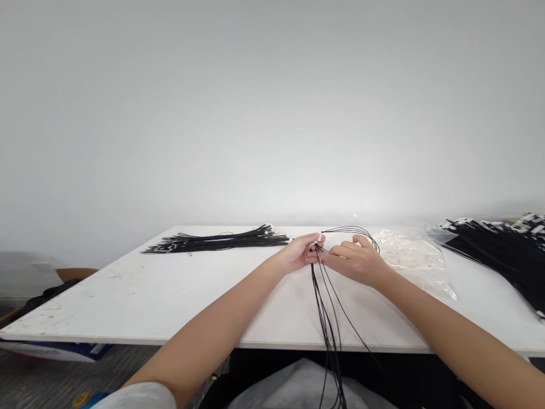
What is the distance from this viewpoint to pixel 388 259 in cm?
36.3

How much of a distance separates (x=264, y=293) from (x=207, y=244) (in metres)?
0.291

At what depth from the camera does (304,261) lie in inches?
14.25

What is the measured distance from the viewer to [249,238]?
56.2 centimetres

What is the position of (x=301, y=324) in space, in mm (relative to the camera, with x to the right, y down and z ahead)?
(46, 251, 280)

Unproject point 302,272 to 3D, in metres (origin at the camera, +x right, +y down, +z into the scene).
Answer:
(0.071, 0.212, 0.417)

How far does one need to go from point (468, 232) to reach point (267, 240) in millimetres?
564

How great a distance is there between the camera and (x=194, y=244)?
1.837 feet

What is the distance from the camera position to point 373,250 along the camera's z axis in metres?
0.292

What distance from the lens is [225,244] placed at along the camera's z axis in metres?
0.546

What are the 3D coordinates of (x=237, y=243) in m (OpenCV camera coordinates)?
(-0.097, 0.149, 0.549)

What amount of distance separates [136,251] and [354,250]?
0.588 metres

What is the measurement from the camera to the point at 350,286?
0.339 m

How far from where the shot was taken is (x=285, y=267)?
339 mm

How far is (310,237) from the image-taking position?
1.191 feet

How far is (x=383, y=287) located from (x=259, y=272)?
8.21 inches
